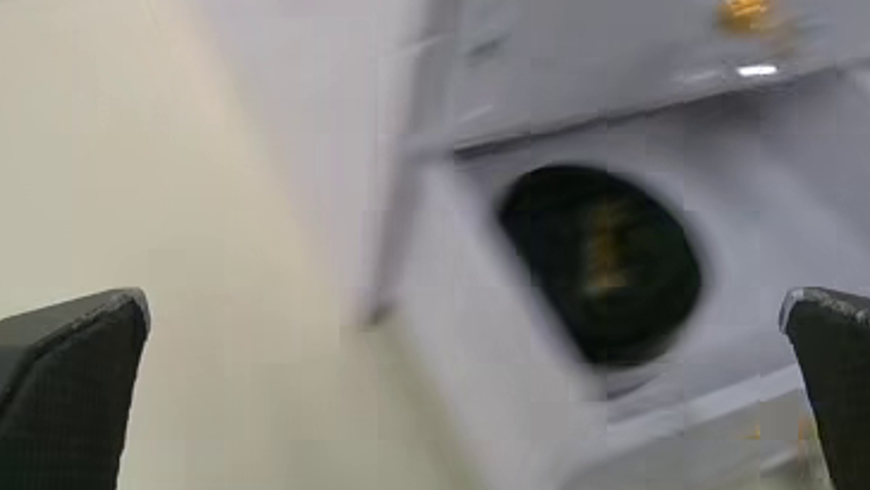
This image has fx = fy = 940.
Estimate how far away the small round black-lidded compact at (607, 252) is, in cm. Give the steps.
Actual size ≈ 4.9 cm
Endpoints: (550, 166), (668, 343)
Size in the image = √((668 − 550)² + (343 − 166)²) = 213 px
Depth = focal length × actual size ÷ size in the image = 940 × 4.9 ÷ 213 = 21.6 cm
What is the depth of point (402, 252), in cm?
22.8
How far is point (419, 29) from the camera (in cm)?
17.5
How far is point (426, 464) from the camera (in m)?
0.23
